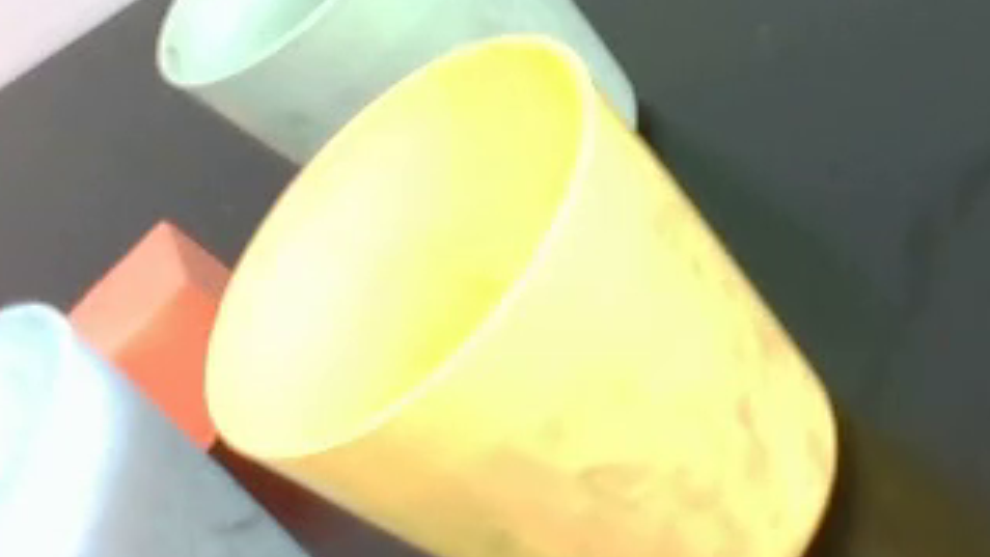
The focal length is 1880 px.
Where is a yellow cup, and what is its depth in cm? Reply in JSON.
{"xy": [487, 337], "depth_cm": 25.5}
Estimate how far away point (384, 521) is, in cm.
28.1
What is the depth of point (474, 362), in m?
0.257
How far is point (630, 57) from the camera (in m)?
0.439
